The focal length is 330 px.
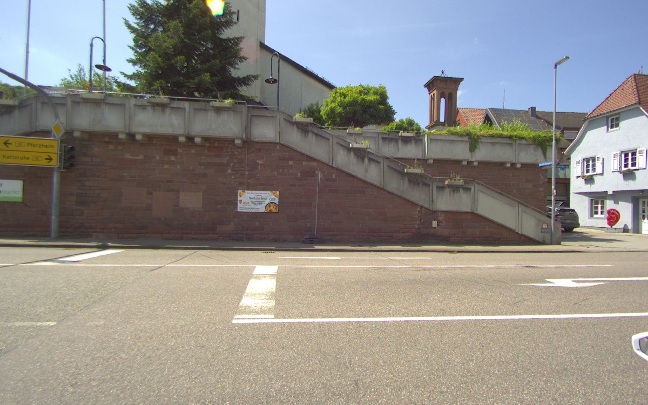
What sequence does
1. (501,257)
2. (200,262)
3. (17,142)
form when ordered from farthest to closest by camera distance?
(17,142) > (501,257) > (200,262)

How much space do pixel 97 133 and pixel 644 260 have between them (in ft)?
64.4

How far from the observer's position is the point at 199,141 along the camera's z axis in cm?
1338

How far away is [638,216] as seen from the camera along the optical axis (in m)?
21.2

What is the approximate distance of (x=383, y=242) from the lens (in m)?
14.3

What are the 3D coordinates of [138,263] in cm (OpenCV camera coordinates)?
(-438, 132, 774)

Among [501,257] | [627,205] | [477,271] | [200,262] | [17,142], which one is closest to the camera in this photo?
[477,271]

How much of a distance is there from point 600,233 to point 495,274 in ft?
56.2

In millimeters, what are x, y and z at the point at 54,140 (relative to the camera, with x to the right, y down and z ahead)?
(-10126, -2302, 12350)

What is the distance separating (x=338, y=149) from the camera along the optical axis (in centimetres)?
1434

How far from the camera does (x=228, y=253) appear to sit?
1020cm

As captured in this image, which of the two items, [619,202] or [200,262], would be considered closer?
[200,262]

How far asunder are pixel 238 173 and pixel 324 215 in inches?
157

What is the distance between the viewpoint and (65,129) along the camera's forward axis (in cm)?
1287

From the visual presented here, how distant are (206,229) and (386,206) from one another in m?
7.79

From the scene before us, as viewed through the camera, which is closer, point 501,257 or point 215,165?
point 501,257

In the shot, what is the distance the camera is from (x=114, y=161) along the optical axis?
43.5ft

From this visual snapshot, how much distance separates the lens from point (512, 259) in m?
10.3

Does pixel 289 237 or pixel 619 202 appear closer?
pixel 289 237

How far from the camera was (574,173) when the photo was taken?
24.8 meters

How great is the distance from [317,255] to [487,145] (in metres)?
12.6

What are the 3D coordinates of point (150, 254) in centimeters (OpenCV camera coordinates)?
(-493, 135, 928)

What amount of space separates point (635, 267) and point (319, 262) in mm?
8196
